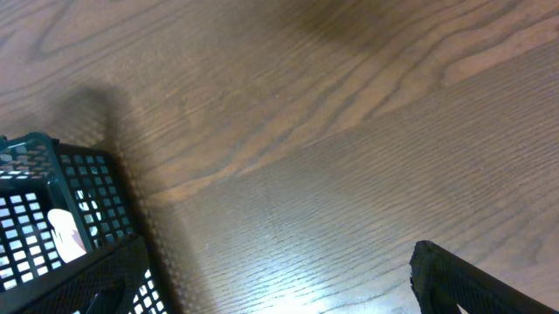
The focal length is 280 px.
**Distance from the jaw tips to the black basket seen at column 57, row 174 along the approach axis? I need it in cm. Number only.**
14.6

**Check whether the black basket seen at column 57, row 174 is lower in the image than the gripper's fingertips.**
no

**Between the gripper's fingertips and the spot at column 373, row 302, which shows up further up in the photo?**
the gripper's fingertips

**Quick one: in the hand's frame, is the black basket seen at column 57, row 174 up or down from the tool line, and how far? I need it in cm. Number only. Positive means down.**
4.7

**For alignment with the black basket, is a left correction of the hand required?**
yes

